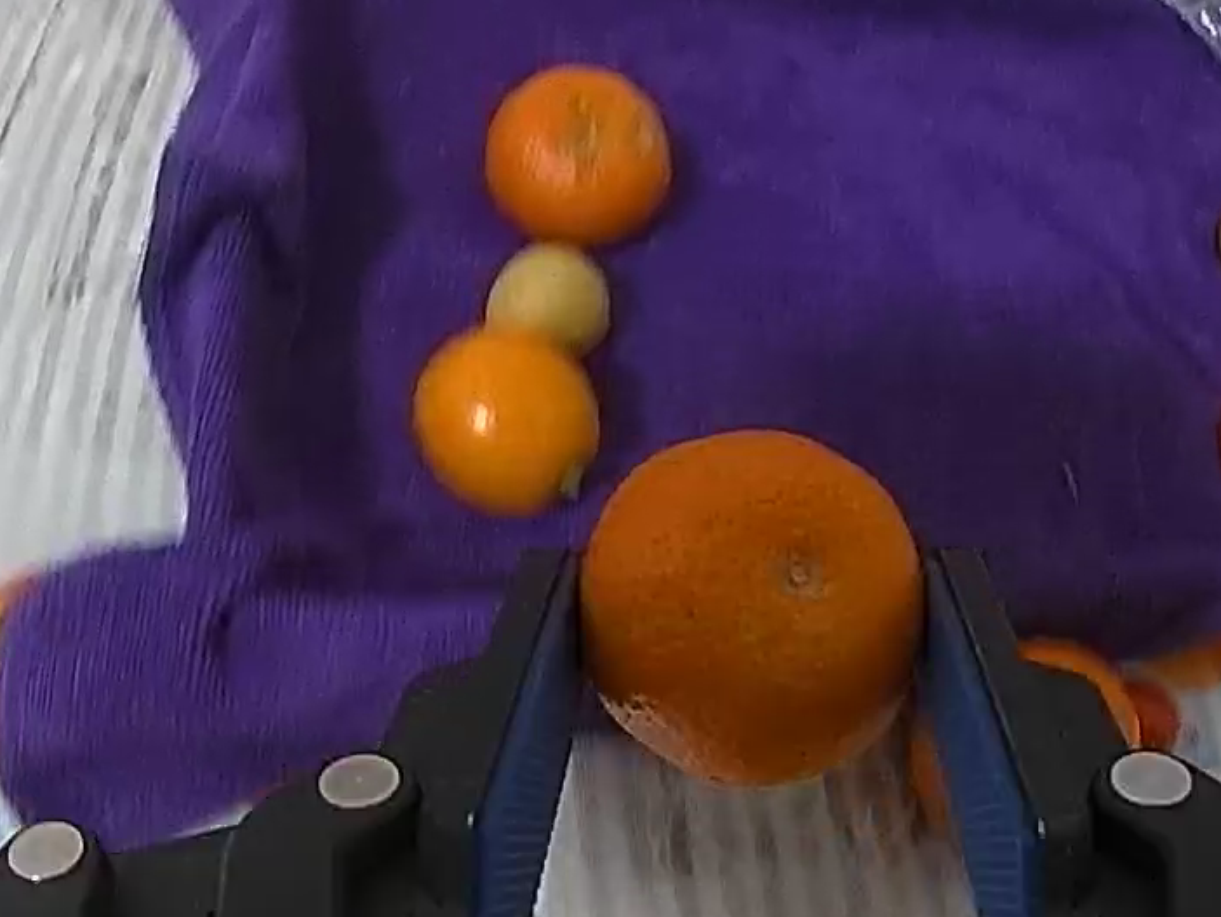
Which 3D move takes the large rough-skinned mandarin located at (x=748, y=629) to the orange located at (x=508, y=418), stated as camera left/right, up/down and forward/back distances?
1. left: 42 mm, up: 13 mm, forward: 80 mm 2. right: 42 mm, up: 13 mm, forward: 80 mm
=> 1
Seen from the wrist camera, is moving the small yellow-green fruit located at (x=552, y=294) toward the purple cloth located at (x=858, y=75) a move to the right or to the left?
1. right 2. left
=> 1
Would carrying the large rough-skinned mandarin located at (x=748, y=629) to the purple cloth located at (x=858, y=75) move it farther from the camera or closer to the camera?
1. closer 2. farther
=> 2
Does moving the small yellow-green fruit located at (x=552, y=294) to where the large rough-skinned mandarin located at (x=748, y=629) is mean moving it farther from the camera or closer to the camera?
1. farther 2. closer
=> 2
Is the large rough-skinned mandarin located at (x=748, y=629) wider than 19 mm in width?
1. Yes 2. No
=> 1
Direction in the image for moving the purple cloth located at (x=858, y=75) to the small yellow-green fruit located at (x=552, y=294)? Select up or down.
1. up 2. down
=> 2
